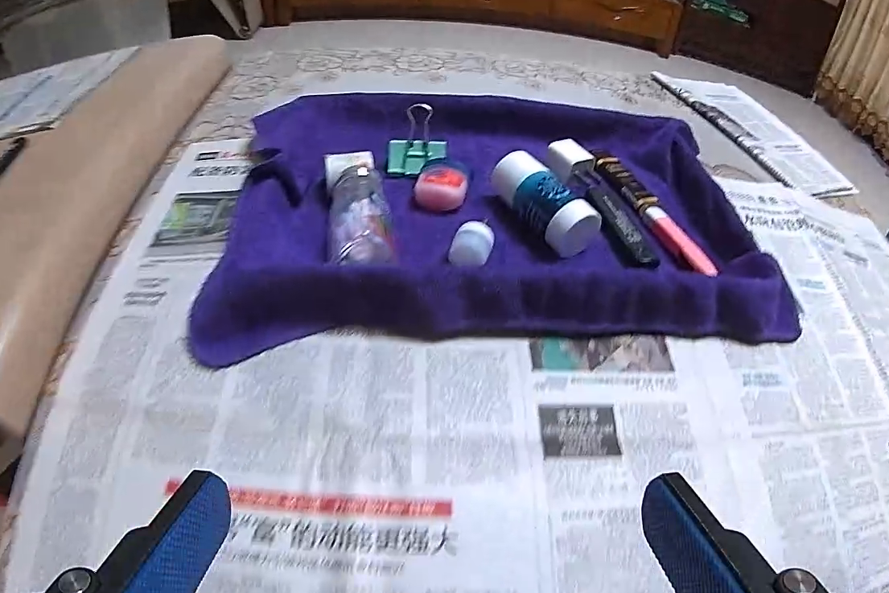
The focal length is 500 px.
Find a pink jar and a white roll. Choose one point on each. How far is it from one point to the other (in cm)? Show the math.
Pink jar: at (442, 187), depth: about 31.5 cm
White roll: at (342, 169), depth: about 30.9 cm
Difference in the image plane: about 6.7 cm
Depth difference = 31.5 - 30.9 = 0.6 cm
Distance = sqrt(difference in the image plane^2 + depth difference^2) = sqrt(6.7^2 + 0.6^2) = 6.7 cm
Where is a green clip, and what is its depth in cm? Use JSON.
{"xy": [417, 155], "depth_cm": 34.2}
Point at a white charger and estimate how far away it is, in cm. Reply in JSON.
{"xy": [571, 157], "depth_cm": 33.9}
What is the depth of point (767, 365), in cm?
27.2
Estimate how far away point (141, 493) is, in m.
0.199
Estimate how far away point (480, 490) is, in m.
0.217
